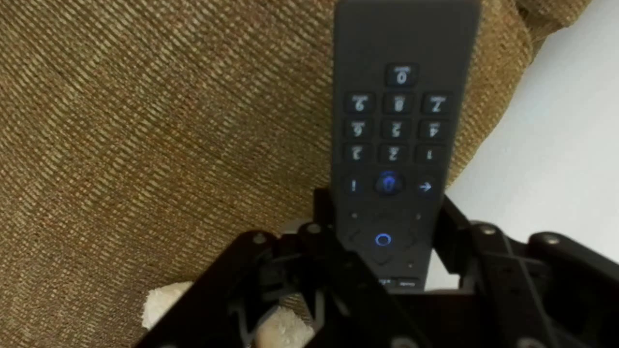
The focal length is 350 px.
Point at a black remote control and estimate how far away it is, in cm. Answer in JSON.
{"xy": [405, 39], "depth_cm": 11.5}
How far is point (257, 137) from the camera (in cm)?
18.6
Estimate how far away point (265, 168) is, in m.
0.193
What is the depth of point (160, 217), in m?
0.194
